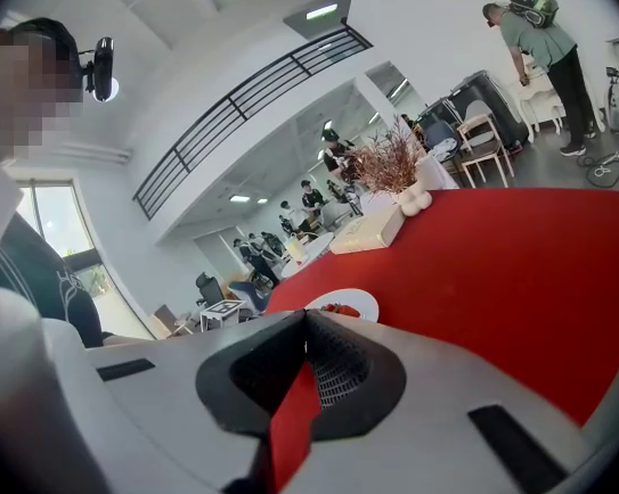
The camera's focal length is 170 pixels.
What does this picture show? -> A gripper's wide-angle view shows a red-topped table in a bright white room, with several people and chairs in the background and a railing above.
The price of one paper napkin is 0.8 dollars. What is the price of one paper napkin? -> One paper napkin costs 0.8 dollars.
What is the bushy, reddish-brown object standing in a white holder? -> It looks like a bunch of dried plants in a vase.
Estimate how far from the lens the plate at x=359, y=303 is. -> 0.29m
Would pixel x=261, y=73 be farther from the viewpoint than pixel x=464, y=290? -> yes
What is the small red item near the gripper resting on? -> It is resting on a white plate.
